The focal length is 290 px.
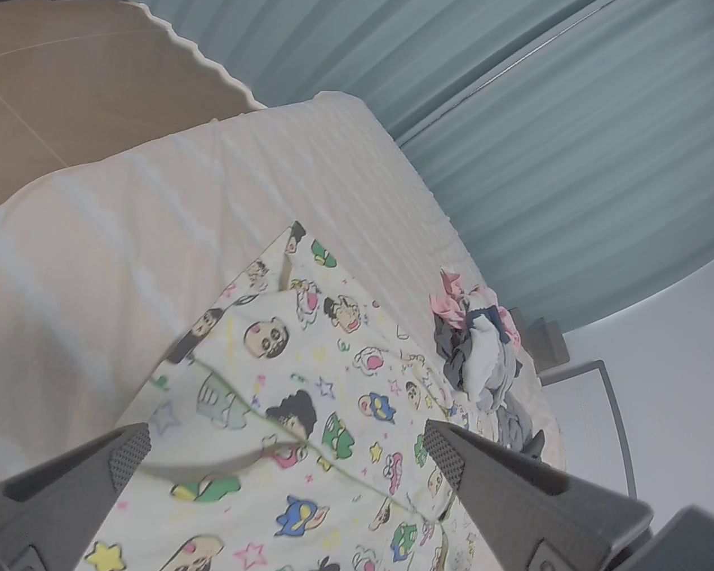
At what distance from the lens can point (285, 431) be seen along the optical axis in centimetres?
22.3

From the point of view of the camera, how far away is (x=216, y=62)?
3.824 ft

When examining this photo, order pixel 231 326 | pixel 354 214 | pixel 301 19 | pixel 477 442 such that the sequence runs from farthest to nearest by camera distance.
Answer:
pixel 301 19, pixel 354 214, pixel 231 326, pixel 477 442

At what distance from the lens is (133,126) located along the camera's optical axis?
2.229 ft

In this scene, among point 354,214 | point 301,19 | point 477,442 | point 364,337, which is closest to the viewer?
point 477,442

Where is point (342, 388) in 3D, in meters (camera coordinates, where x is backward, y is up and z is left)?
(-0.318, -0.115, 0.014)

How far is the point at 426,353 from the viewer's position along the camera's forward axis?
0.541 m

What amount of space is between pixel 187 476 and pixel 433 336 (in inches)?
20.77

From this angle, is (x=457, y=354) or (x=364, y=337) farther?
(x=457, y=354)

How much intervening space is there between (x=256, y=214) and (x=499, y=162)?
53.50 inches

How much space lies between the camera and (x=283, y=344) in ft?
0.882

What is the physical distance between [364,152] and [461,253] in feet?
2.077

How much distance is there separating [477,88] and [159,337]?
1.442 m

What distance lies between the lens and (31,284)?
0.371 ft

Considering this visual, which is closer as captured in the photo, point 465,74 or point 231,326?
point 231,326

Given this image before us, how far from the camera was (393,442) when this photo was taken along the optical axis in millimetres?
341

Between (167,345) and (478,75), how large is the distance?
1467mm

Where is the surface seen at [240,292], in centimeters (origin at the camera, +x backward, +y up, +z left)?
(-25.6, -0.7, 10.8)

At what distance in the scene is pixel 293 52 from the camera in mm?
1113

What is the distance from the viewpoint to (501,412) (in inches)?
30.37

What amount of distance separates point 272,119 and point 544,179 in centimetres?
137.2

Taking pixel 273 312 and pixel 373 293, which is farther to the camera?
pixel 373 293

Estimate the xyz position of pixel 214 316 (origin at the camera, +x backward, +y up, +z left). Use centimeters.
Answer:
(-22.0, -2.6, 11.6)
